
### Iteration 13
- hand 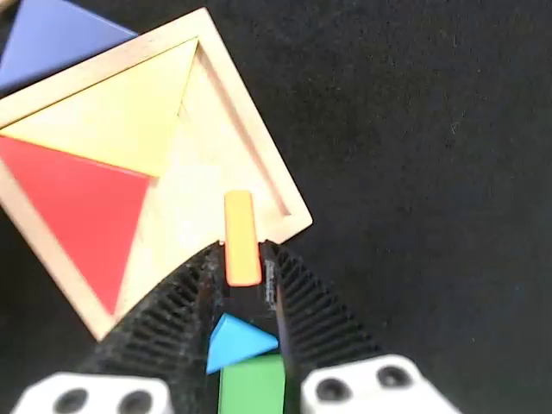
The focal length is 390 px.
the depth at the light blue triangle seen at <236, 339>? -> Approximately 21.2 centimetres
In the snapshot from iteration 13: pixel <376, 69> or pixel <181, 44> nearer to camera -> Pixel <181, 44>
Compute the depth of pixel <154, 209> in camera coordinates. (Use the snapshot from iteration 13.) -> Approximately 19.8 centimetres

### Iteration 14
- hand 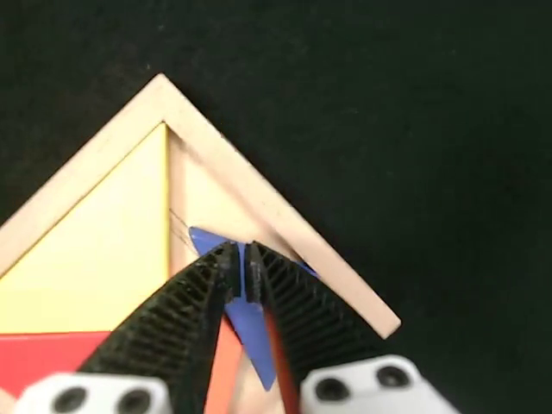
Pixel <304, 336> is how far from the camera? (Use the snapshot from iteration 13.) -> Approximately 9.0 centimetres

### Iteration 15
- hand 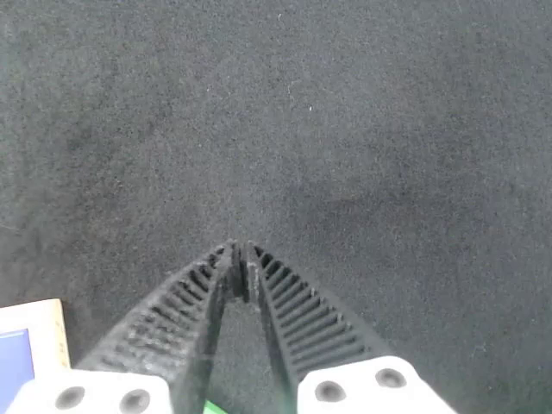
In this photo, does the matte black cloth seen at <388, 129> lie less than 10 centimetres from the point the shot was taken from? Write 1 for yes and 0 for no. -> 0
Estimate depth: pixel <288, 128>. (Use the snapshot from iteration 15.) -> Approximately 18.2 centimetres
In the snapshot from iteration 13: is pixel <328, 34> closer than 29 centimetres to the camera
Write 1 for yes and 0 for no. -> 1
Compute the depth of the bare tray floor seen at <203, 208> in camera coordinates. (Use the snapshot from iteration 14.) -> Approximately 13.6 centimetres
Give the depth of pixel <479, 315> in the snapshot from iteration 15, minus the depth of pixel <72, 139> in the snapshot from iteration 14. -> 4.8 centimetres
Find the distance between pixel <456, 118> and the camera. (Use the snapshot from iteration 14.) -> Approximately 14.3 centimetres
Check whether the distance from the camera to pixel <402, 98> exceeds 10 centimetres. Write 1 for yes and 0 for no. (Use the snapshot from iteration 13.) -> 1
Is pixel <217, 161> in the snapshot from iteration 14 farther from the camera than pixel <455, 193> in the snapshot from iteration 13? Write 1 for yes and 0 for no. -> 0
